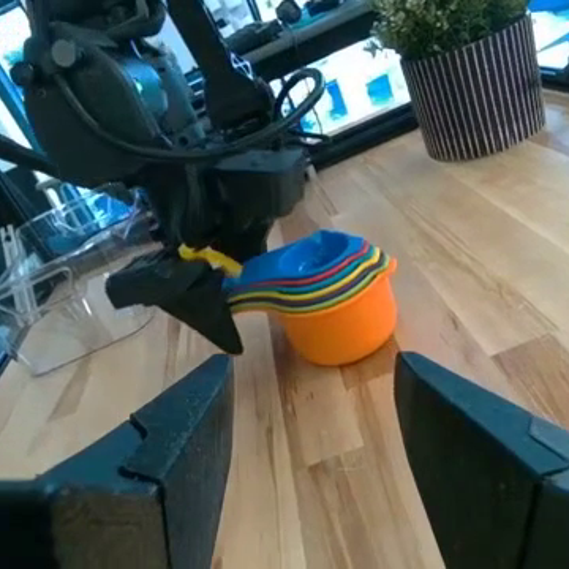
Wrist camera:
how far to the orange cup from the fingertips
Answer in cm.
23.6 cm.
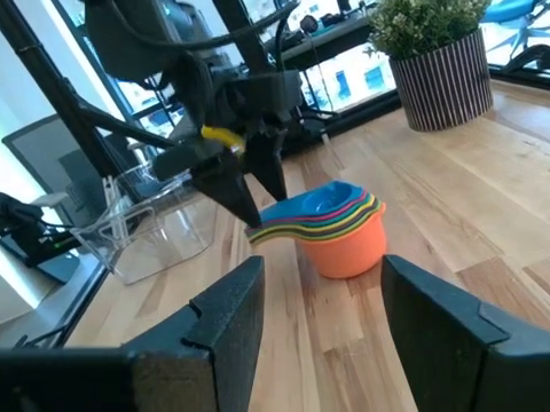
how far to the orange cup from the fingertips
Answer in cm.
24.2 cm.
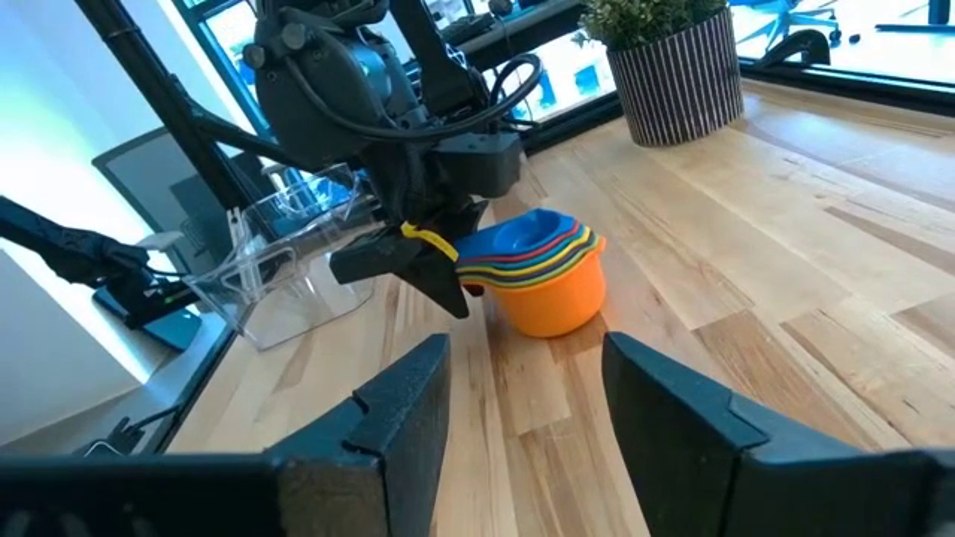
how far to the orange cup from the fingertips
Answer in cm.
23.4 cm.
